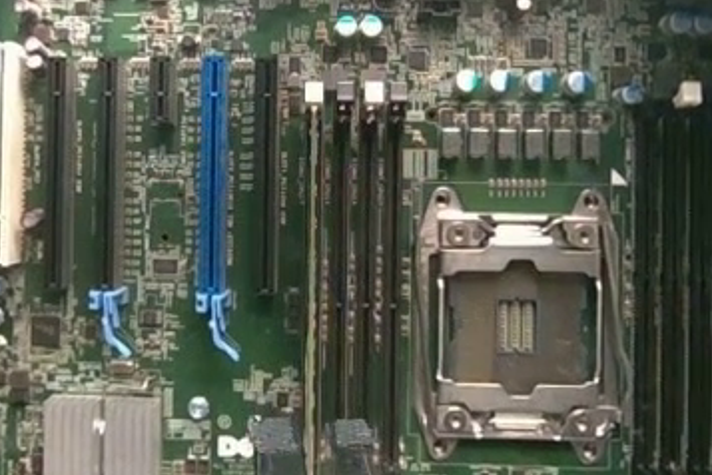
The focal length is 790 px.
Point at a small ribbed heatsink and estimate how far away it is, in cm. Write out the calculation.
Location: (100, 448)
Opposite edges: (44, 450), (160, 450)
Size in pixels = 160 - 44 = 116 px
Real size ≈ 4.4 cm
Distance from the camera = focal length * real size / size in pixels = 790 * 4.4 / 116 = 30.0 cm
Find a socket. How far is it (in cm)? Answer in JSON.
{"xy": [523, 326], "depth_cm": 29.8}
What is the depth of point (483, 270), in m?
0.30
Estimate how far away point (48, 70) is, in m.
0.30
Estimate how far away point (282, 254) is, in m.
0.31
